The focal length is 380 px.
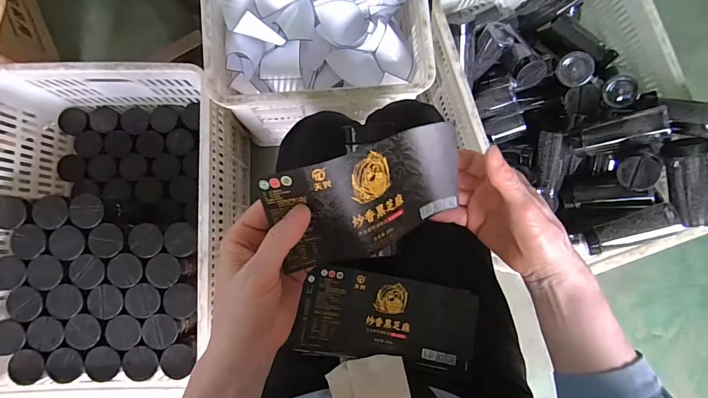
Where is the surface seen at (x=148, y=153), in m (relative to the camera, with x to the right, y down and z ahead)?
(-0.463, -0.102, 0.857)

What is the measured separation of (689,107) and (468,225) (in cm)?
55.9

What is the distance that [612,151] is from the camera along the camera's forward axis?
771 millimetres

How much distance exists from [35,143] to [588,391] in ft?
3.430

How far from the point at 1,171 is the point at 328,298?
72.9 centimetres

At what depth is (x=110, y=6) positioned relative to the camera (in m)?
1.045

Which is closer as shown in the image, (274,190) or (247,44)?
(274,190)

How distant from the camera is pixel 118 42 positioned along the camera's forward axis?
1.053 meters

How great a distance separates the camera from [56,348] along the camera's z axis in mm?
680

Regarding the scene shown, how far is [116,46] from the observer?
3.453 feet

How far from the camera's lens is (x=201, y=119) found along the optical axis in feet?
2.292

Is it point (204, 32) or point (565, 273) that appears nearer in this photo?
point (565, 273)

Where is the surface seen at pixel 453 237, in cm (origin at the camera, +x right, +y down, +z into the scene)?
(11.9, 4.6, 45.4)

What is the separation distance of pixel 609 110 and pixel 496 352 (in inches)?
23.01

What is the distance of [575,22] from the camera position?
0.881m

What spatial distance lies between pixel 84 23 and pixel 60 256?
694 millimetres

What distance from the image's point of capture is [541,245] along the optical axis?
1.078ft

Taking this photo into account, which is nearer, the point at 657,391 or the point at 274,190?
the point at 274,190

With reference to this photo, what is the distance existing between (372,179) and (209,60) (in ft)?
1.762

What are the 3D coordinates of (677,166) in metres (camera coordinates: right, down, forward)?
(0.575, -0.059, 0.675)

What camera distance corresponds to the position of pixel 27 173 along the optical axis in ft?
2.580

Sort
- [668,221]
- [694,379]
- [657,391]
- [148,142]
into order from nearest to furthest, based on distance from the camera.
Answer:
[657,391]
[668,221]
[148,142]
[694,379]

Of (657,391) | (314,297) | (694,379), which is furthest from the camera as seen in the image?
(694,379)
